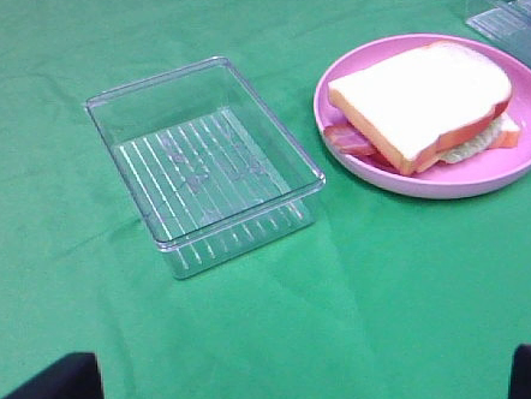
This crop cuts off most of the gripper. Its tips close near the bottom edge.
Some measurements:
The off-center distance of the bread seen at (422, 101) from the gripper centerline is 11 cm right.
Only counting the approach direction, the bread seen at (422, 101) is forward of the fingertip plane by 40 cm.
